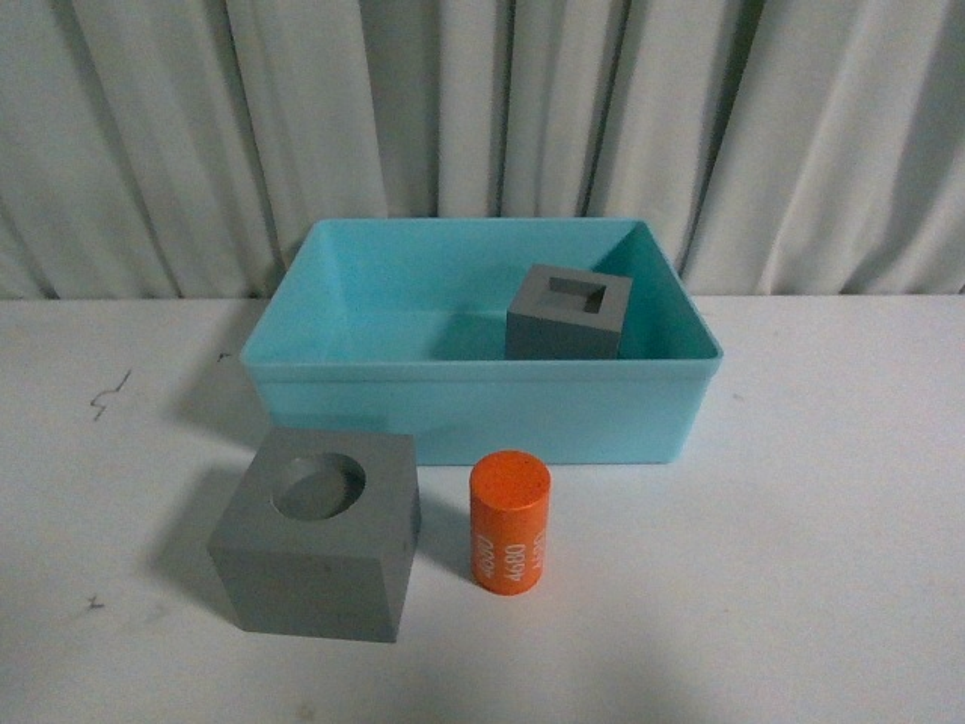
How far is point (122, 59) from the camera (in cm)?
49.0
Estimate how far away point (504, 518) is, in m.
0.323
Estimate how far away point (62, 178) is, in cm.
51.0
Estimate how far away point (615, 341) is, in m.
0.481
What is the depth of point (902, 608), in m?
0.369
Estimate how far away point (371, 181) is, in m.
0.558
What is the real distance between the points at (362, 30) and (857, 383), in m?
0.605
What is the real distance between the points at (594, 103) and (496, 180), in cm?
11.5
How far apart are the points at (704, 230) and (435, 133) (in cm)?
29.2
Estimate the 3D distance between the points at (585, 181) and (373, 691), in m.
0.470
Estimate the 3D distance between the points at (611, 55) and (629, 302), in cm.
21.4
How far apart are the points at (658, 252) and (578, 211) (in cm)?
9.0
